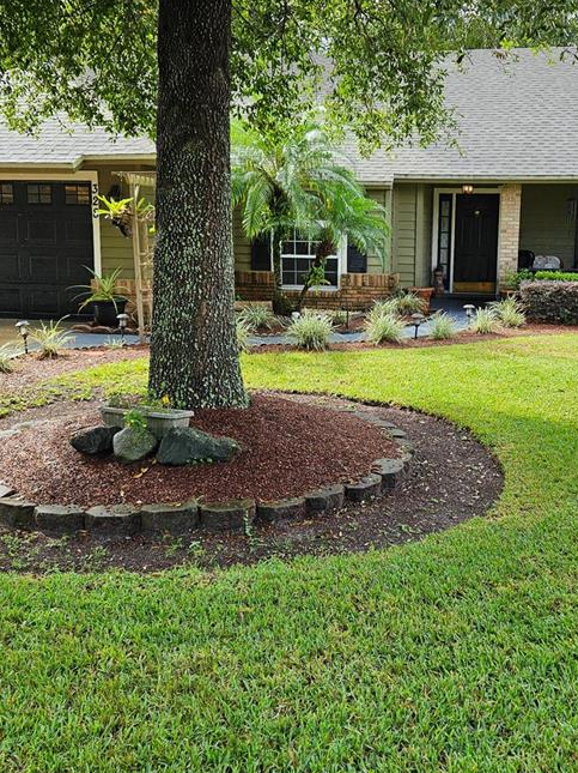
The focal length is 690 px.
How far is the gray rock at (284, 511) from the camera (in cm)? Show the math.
Edges: (256, 514), (305, 507)
Actual size ≈ 27.5 cm
Size in the image = √((305 − 256)² + (514 − 507)²) = 49 px
Distance = focal length × actual size / size in the image = 690 × 27.5 / 49 = 387.2 cm
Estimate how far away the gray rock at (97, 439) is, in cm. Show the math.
Edges: (69, 441), (113, 441)
Actual size ≈ 27.3 cm
Size in the image = 113 − 69 = 44 px
Distance = focal length × actual size / size in the image = 690 × 27.3 / 44 = 428.1 cm
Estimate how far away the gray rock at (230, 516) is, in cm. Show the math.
Edges: (199, 520), (255, 515)
Actual size ≈ 29.6 cm
Size in the image = √((255 − 199)² + (520 − 515)²) = 56 px
Distance = focal length × actual size / size in the image = 690 × 29.6 / 56 = 364.7 cm
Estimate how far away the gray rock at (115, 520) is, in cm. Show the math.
Edges: (84, 521), (140, 521)
Actual size ≈ 29.2 cm
Size in the image = 140 − 84 = 56 px
Distance = focal length × actual size / size in the image = 690 × 29.2 / 56 = 359.8 cm
